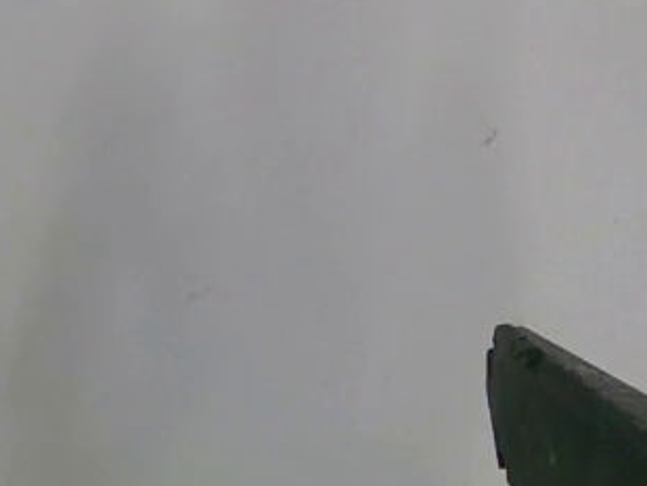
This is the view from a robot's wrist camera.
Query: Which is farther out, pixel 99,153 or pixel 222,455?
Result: pixel 99,153
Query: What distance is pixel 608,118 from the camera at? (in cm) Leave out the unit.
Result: 33.3
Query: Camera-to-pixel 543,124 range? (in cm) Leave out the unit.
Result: 32.9
